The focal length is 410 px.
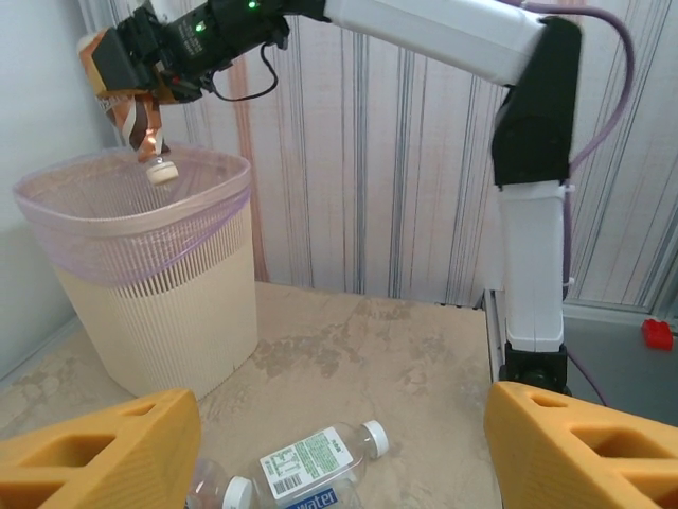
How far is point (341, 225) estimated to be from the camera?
826 millimetres

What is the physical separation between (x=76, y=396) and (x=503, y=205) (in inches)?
24.79

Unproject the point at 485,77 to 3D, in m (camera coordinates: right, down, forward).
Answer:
(0.130, -0.150, 0.354)

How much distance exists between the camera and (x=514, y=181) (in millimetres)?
373

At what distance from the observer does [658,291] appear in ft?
2.376

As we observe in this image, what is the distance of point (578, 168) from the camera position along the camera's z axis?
665 mm

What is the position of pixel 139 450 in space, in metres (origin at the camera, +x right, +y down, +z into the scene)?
(-0.033, 0.033, 0.068)

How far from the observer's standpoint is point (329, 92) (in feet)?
2.333

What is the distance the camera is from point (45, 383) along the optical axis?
61.9 cm

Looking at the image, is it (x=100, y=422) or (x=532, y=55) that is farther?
(x=532, y=55)

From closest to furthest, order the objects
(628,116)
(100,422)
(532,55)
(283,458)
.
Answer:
(100,422), (532,55), (283,458), (628,116)

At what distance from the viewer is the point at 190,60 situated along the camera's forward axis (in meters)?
0.416

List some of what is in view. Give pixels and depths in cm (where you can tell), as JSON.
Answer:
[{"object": "bin", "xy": [159, 308], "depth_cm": 48.3}, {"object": "clear water bottle", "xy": [318, 458]}]

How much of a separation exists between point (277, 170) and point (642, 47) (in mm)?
604

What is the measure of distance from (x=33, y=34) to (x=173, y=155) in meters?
0.338

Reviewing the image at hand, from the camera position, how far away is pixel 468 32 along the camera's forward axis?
33.8 centimetres

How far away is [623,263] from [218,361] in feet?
2.292

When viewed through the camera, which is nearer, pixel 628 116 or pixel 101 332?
pixel 101 332
